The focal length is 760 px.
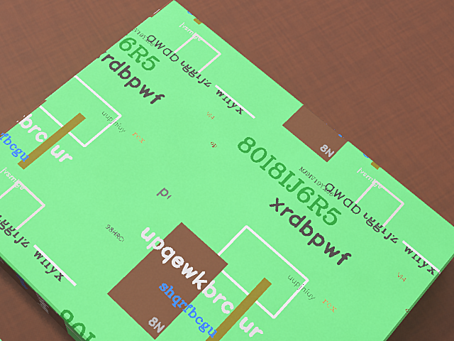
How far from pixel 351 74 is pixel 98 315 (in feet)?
0.51

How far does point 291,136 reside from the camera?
29.4 centimetres

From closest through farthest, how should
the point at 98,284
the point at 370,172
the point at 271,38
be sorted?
the point at 98,284
the point at 370,172
the point at 271,38

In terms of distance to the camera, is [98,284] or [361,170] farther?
[361,170]

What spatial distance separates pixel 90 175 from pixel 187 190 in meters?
0.04

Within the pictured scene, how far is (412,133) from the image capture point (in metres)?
0.33

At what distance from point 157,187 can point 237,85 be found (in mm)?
55

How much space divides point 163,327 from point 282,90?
10.6 cm

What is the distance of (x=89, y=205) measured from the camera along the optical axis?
0.27m

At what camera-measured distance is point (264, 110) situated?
298mm

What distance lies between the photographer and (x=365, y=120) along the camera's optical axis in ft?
1.07

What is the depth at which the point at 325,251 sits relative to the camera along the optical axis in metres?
0.27

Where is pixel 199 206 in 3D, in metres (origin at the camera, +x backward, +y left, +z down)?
(-0.277, 0.010, 0.013)

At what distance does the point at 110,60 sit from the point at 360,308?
135 mm

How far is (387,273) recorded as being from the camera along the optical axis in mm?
273

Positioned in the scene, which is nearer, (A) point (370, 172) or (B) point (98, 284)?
(B) point (98, 284)

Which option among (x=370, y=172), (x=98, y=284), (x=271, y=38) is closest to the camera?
(x=98, y=284)

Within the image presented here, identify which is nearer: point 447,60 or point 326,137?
point 326,137

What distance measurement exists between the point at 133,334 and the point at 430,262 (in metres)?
0.11

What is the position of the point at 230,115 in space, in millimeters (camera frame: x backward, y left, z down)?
(-295, -1, -21)

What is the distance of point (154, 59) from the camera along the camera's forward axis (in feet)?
0.99

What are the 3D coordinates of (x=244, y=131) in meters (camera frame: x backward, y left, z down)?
(-0.292, -0.007, -0.015)

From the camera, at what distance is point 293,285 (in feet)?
0.88
